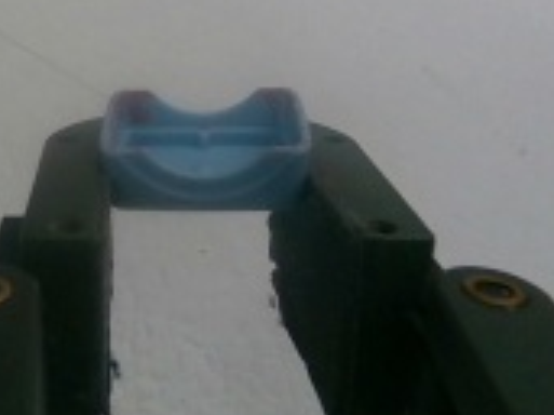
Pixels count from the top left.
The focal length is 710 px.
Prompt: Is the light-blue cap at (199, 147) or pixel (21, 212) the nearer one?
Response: light-blue cap at (199, 147)

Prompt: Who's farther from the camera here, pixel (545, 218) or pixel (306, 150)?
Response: pixel (545, 218)

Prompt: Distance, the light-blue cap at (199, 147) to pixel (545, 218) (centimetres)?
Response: 16.3

